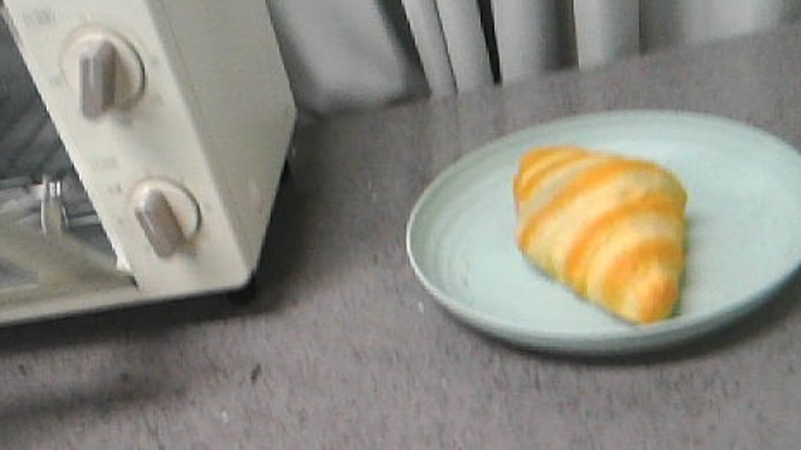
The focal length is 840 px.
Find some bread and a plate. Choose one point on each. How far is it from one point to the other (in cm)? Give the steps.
Bread: at (600, 214), depth ≈ 40.3 cm
Plate: at (757, 209), depth ≈ 43.3 cm
Offset across the image ≈ 8.9 cm
Depth offset = 43.3 − 40.3 = 3.0 cm
Total distance = √(offset across the image² + depth offset²) = √(8.9² + 3.0²) = 9.4 cm
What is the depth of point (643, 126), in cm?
50.6
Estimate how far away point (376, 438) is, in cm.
37.8
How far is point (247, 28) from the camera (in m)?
0.517
